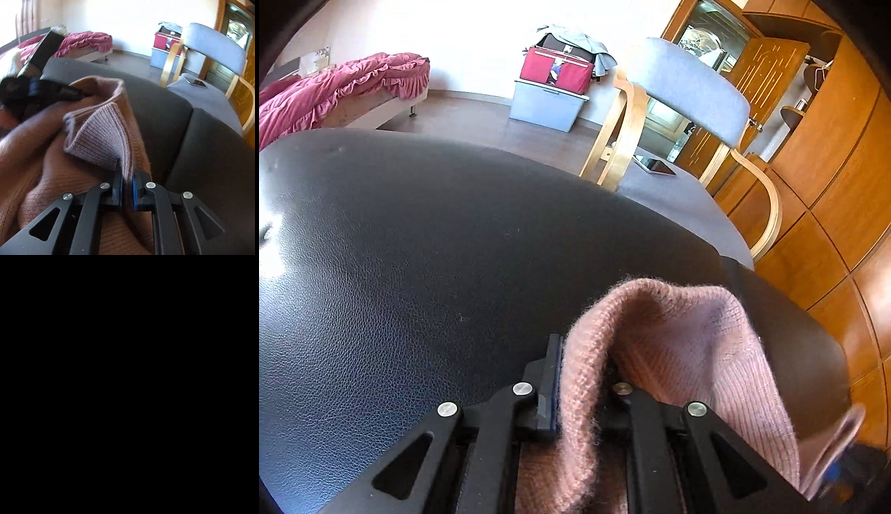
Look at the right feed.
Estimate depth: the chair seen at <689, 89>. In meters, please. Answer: 0.52
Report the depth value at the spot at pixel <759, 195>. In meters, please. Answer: 0.98
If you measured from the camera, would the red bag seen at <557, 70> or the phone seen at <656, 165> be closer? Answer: phone
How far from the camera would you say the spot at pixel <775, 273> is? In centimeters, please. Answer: 84
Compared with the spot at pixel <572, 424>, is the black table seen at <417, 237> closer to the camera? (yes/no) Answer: no
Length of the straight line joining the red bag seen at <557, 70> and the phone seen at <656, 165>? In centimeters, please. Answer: 138
